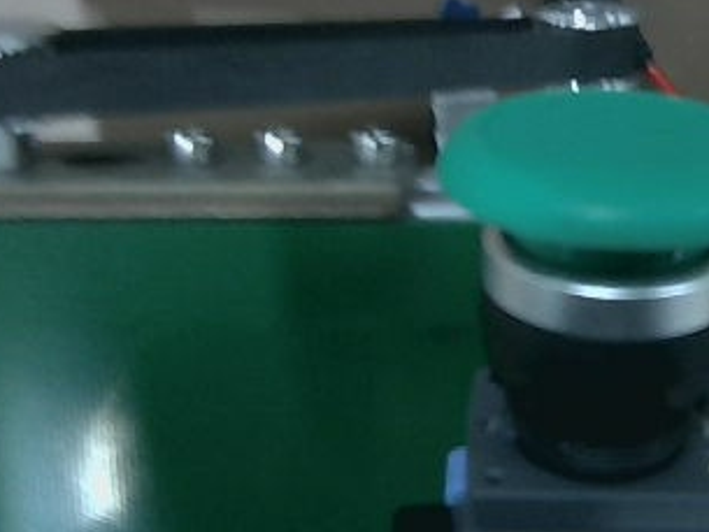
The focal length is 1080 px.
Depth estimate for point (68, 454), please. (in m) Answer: 0.182 m
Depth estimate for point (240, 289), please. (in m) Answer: 0.170 m
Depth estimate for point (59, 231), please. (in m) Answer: 0.168 m
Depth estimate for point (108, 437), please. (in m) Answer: 0.181 m
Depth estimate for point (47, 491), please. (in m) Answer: 0.185 m
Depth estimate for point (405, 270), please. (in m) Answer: 0.168 m
